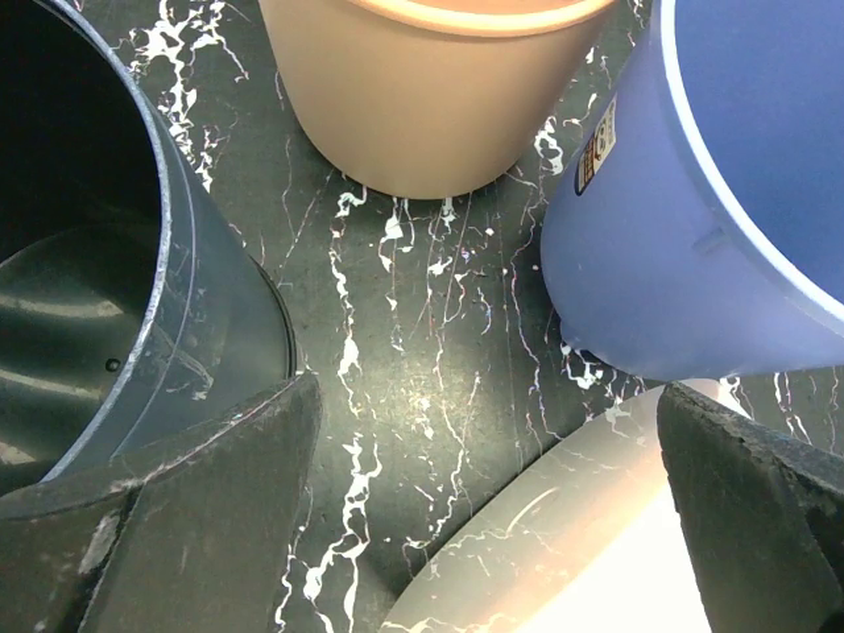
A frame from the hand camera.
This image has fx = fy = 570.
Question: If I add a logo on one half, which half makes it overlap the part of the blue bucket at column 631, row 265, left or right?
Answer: Right.

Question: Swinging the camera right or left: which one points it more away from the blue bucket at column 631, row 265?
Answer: Left.

